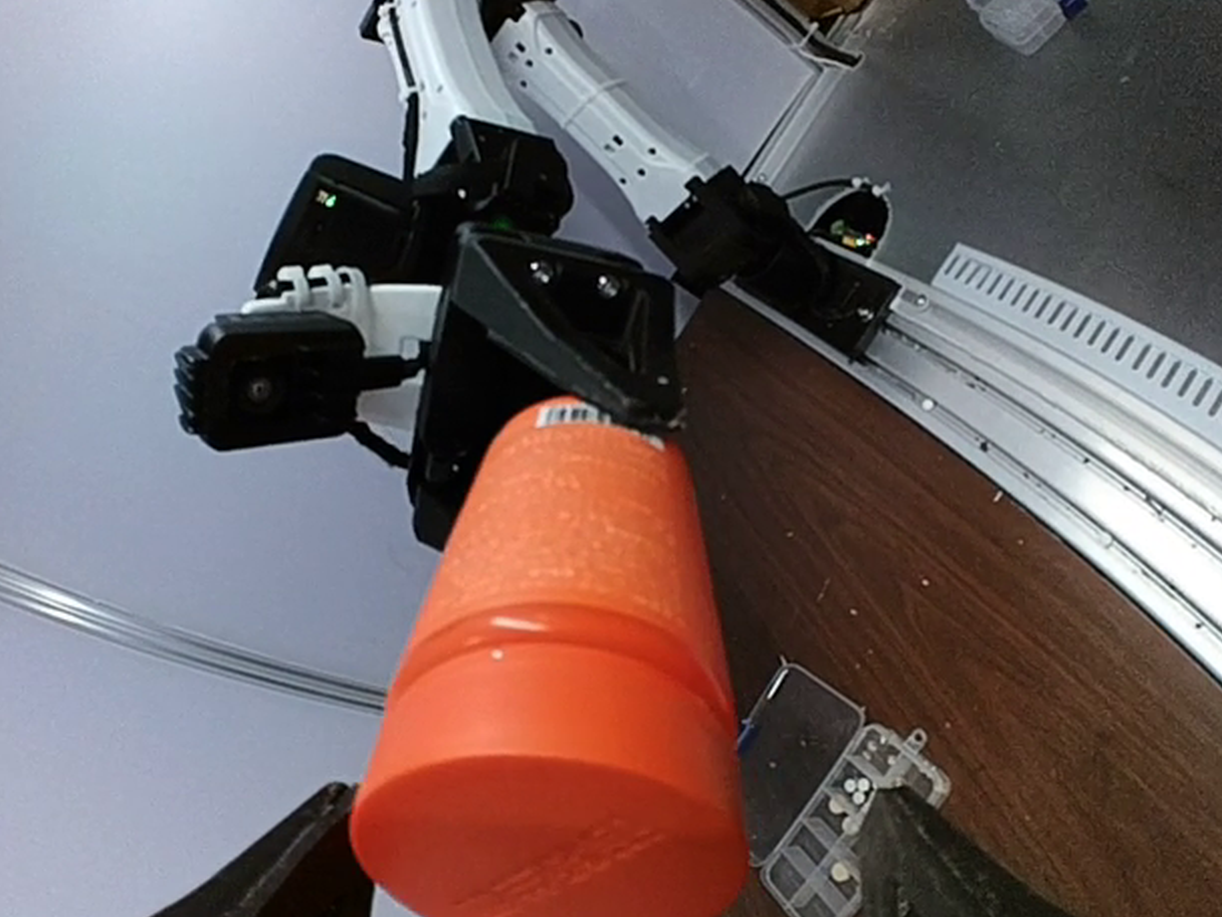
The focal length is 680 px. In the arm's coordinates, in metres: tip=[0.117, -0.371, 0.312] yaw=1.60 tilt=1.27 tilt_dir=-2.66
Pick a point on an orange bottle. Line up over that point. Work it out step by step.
Orange bottle: pixel (549, 797)
Spot straight below the gripper: (618, 832)
Gap right in the image ≈ 0.021 m (as if seen from straight overhead; perspective puts the point's pixel left of the landing spot)
Gap up in the image ≈ 0.001 m
Image right, in the arm's axes = (cos(yaw), sin(yaw)) = (cos(1.60), sin(1.60)) = (-0.029, 1.000)
Image up, in the arm's axes = (-sin(yaw), cos(yaw)) = (-1.000, -0.029)
Move = gap right × image right + gap up × image up = 0.021 × (-0.029, 1.000) + 0.001 × (-1.000, -0.029) = (-0.002, 0.021) m
Target = tip + move = (0.117, -0.371) + (-0.002, 0.021) = (0.115, -0.350) m
Distance to move = √((-0.002)² + 0.021²) = 0.021 m
Lined up already (within 0.02 m)? 0.021 ≥ 0.02, so no
